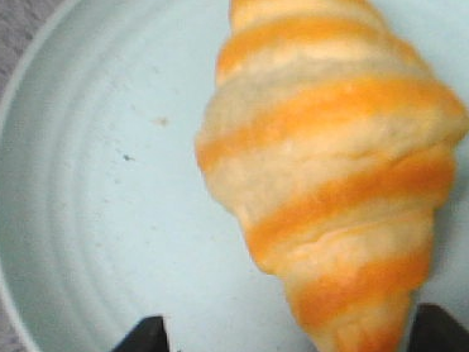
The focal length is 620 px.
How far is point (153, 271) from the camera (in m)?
0.203
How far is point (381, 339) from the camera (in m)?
0.170
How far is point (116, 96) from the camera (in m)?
0.232
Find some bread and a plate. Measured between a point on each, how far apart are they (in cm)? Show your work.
Bread: pixel (330, 132), depth ≈ 17.1 cm
Plate: pixel (108, 233), depth ≈ 21.0 cm
Offset in the image plane ≈ 7.9 cm
Depth offset = 21.0 - 17.1 = 3.9 cm
Straight-line distance = √(offset in the image plane² + depth offset²) = √(7.9² + 3.9²) = 8.8 cm
